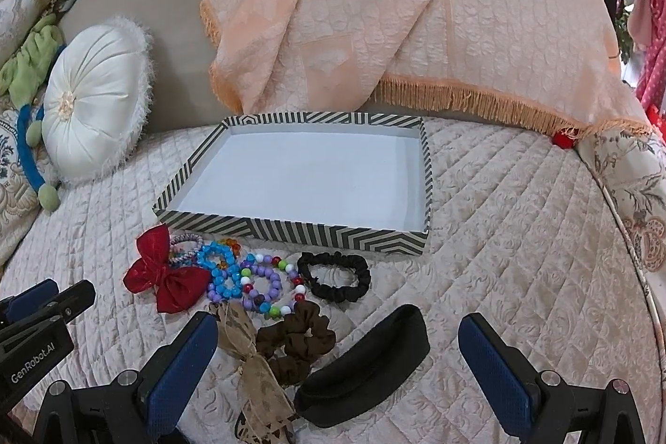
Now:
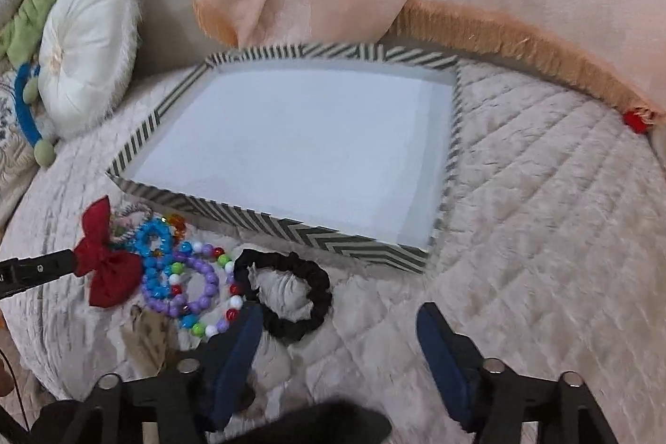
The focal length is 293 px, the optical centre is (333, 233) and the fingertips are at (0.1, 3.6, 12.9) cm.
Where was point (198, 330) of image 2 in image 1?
[275, 311]
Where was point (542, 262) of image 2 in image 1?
[497, 239]
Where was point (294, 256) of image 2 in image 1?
[338, 254]
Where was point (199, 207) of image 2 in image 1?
[257, 228]
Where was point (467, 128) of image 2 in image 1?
[433, 166]
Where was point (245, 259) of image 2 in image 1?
[304, 259]
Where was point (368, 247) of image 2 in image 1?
[388, 238]
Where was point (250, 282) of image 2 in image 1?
[310, 273]
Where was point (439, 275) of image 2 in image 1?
[432, 254]
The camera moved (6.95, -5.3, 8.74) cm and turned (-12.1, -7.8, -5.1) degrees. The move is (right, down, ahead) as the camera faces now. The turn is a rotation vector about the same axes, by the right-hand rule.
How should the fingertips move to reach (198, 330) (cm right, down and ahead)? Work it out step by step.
Match in image 1: (275, 311)
Lens distortion: too large to triangulate
Depth ≈ 17.1 cm
Right of the camera ≈ -8.9 cm
Down from the camera ≈ 6.4 cm
From the fingertips = (right, down, depth) - fingertips = (-8.9, 6.4, 17.1) - (0.1, 3.6, 12.9) = (-9.0, 2.8, 4.2) cm
If I closed now, would that point be between the fingertips? no
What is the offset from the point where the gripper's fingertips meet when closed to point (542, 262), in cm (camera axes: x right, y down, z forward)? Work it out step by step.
Match in image 1: (497, 239)
Lens distortion: noticeable, but triangulation still works here
Corrected for the turn = (497, 239) rotated by (12.1, 7.8, 5.1) degrees = (558, 192)
Disparity in y = 192 - 262 = -70 px
Pixels from centre = 192 - 233 = -41 px
Depth = (focal length * move down - pixels from centre * move ahead) / disparity = (293 * (-5.3) - (-41) * 8.74) / (-70) = (-1552.9 - (-358.34)) / (-70) = -1194.56 / (-70) = 17.1 cm
Right of the camera ≈ 15.1 cm
Down from the camera ≈ 2.1 cm
From the fingertips = (right, down, depth) - fingertips = (15.1, 2.1, 17.1) - (0.1, 3.6, 12.9) = (15.0, -1.5, 4.2) cm
If I closed now, would that point be between the fingertips? no
